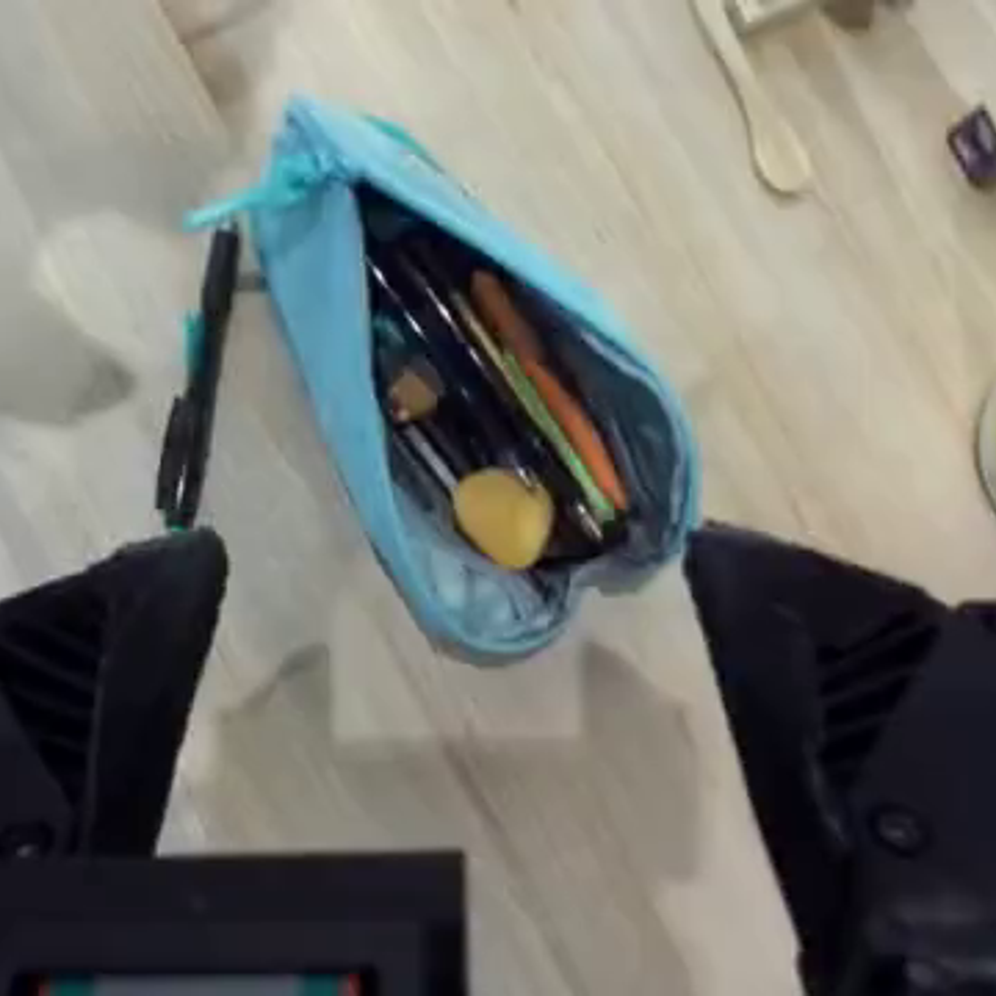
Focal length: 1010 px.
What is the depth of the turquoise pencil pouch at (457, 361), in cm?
37.2
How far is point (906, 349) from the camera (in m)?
0.460
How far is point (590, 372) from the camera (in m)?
0.385
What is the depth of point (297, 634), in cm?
40.9
